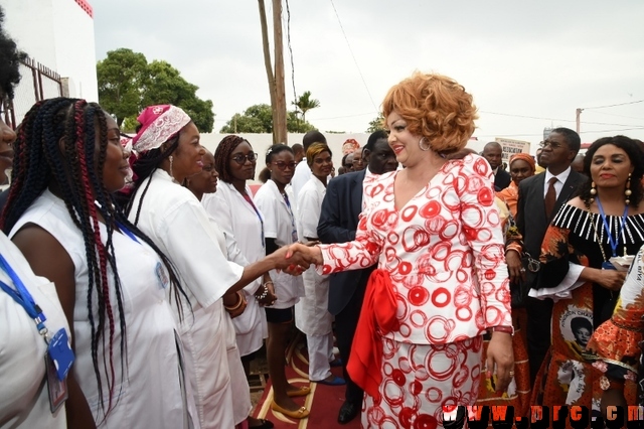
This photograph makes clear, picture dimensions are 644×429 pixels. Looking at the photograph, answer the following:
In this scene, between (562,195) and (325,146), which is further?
(325,146)

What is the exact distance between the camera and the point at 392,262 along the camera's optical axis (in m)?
2.01

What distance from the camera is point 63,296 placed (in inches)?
52.9

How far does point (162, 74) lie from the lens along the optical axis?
33.2m

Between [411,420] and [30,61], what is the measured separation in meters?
8.34

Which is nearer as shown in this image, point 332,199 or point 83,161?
point 83,161

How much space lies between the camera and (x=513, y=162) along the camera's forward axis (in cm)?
554

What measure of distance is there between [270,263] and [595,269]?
1941mm

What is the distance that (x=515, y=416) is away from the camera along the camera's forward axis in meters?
3.19

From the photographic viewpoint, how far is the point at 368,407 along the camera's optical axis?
2.12m

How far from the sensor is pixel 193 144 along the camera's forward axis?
238 centimetres

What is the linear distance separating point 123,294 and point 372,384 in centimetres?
120

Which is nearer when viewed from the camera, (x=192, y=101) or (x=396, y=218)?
(x=396, y=218)

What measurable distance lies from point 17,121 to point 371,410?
31.1ft

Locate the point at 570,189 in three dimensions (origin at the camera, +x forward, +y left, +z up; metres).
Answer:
(3.78, -2.13, 0.21)

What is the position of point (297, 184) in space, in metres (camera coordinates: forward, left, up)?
(5.82, 0.33, 0.39)

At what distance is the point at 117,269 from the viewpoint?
1.53 m

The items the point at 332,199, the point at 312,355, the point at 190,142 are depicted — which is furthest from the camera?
the point at 312,355

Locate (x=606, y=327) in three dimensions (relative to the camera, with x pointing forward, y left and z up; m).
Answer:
(2.19, -1.42, -0.56)

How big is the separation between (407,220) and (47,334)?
54.2 inches

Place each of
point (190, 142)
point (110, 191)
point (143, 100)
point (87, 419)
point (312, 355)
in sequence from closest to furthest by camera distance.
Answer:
1. point (87, 419)
2. point (110, 191)
3. point (190, 142)
4. point (312, 355)
5. point (143, 100)

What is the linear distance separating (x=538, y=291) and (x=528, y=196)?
1328 mm

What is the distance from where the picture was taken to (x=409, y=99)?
1949 mm
